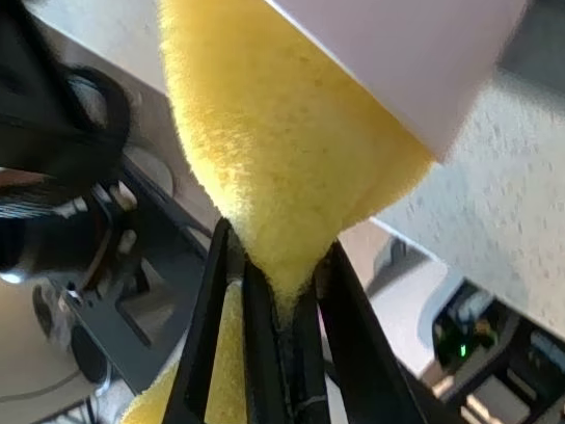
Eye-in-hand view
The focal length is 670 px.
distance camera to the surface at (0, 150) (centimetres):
16
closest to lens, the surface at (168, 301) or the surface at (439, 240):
surface at (439, 240)
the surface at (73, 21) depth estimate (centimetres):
56
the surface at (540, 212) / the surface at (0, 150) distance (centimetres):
27
